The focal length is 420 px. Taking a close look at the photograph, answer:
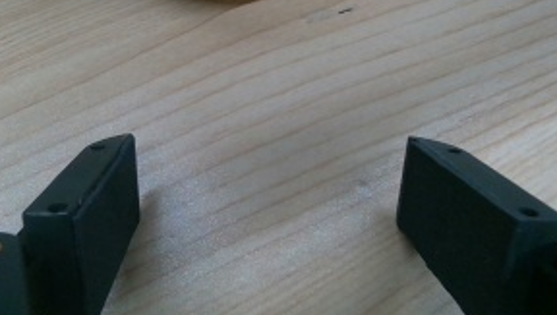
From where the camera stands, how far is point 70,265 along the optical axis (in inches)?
2.49

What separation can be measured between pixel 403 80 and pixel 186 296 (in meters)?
0.09

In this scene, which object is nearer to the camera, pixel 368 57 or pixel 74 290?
pixel 74 290

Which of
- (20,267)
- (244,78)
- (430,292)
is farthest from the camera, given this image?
(244,78)

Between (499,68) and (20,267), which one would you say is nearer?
(20,267)

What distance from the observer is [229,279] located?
0.10 metres

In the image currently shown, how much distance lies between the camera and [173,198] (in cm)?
10.8

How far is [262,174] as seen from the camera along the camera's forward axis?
0.11 metres

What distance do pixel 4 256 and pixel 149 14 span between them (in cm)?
10.0

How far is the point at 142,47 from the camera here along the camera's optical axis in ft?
0.42

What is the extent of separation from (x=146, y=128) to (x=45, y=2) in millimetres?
64

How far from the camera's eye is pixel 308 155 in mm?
117

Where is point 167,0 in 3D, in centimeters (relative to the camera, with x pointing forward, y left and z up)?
(13.9, 3.8, 5.4)

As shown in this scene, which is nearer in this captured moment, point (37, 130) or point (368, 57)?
point (37, 130)

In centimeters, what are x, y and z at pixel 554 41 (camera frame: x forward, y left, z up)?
(14.6, -8.9, 3.8)

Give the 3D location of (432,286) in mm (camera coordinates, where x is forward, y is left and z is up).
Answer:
(105, -36, -30)

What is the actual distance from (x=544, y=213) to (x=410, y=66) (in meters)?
0.08

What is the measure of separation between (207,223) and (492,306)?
2.48 inches

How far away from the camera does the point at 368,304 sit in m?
0.10

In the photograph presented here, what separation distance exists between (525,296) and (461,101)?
7.7 cm

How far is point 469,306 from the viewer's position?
0.240 feet

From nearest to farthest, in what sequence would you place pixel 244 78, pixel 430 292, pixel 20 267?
pixel 20 267 → pixel 430 292 → pixel 244 78

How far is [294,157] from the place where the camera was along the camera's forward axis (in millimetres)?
117
